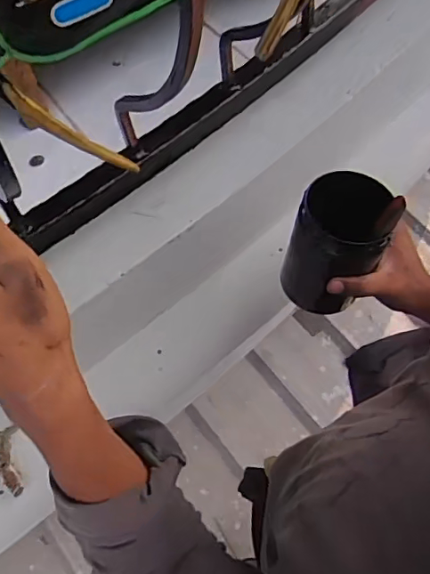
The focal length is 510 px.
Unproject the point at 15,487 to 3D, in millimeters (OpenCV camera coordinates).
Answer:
(-204, 205, 528)

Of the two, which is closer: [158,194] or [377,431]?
[377,431]

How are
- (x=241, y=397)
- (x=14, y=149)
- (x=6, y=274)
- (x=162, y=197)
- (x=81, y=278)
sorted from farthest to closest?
(x=241, y=397)
(x=14, y=149)
(x=162, y=197)
(x=81, y=278)
(x=6, y=274)

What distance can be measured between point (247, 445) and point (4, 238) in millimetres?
1300

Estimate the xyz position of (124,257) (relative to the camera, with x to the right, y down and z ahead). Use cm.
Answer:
(-9.2, -3.0, 51.9)

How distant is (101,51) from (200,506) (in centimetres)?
116.1

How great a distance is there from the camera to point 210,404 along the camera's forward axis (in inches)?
58.74

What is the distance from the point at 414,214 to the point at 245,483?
1505 millimetres

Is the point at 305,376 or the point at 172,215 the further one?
the point at 305,376

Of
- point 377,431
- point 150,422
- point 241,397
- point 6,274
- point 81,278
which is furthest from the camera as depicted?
point 241,397

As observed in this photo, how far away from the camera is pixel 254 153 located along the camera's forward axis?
58.4 cm

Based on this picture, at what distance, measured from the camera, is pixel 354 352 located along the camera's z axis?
63.85 inches

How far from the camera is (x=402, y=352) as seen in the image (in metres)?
1.545

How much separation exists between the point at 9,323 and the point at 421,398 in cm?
25.5

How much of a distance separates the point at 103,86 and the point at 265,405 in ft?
3.350

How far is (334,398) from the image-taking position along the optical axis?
157.5 centimetres

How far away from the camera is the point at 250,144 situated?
1.925 feet

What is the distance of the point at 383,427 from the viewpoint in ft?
1.034

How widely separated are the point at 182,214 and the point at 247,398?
1077 mm

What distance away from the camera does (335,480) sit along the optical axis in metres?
0.285

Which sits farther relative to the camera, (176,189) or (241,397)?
(241,397)

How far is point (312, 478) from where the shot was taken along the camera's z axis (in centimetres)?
30.7

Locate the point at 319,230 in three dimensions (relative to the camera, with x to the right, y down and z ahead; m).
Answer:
(0.091, -0.050, 0.445)
